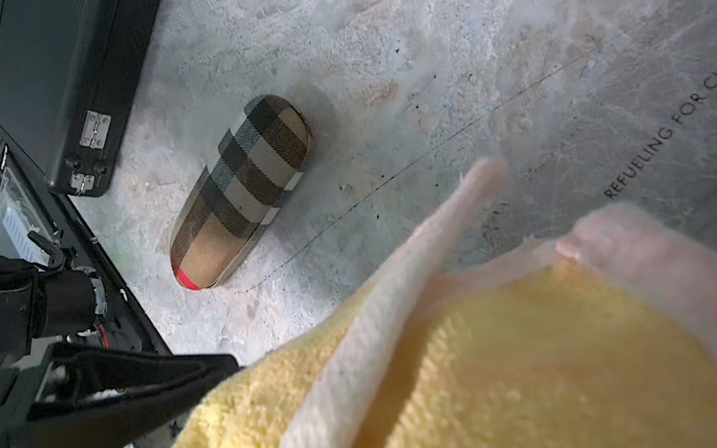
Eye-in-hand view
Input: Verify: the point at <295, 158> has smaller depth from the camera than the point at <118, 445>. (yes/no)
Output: No
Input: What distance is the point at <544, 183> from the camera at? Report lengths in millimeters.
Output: I'd estimate 237 millimeters.
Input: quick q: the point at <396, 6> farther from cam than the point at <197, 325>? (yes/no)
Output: No
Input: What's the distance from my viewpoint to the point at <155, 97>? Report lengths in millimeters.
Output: Somewhere near 447 millimeters.
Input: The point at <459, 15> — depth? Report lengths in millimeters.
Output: 300 millimeters or so.
